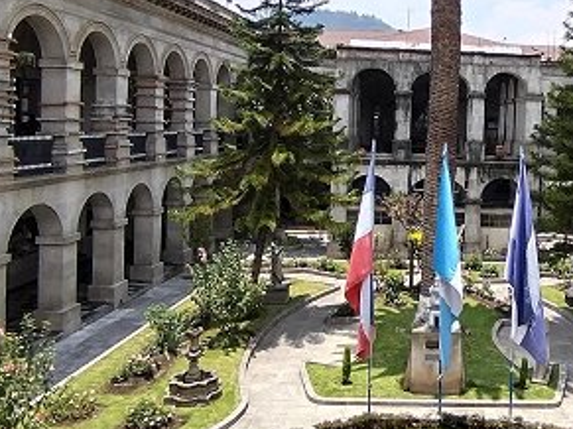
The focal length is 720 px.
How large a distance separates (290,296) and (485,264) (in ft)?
29.6

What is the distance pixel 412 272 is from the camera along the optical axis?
86.2 feet

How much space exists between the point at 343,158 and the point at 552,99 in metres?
6.85

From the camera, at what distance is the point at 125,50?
2540 centimetres

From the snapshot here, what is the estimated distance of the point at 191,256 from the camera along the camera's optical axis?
32172 millimetres

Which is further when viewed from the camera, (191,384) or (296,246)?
(296,246)

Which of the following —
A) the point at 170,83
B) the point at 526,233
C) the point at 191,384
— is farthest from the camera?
the point at 170,83

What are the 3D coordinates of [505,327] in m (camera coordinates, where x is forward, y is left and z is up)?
(21.21, -6.48, -3.39)

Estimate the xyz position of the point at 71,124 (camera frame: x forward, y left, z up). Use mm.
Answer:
(22709, 6067, 2705)

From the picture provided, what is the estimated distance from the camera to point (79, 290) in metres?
27.8

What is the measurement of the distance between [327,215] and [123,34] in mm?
9203

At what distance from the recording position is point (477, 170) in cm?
3213

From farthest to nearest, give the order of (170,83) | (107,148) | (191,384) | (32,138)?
(170,83), (107,148), (32,138), (191,384)

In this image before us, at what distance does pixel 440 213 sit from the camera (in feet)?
45.6

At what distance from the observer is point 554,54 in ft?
135

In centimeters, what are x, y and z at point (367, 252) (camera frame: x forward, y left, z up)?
(1512, -169, -78)

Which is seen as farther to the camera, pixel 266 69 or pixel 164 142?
pixel 164 142

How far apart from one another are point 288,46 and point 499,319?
11.0 metres

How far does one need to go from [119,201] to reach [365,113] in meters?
18.7

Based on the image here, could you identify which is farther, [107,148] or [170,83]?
[170,83]

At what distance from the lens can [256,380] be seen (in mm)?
18676

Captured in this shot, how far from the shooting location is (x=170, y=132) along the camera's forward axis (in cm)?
2984

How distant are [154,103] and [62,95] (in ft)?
20.0
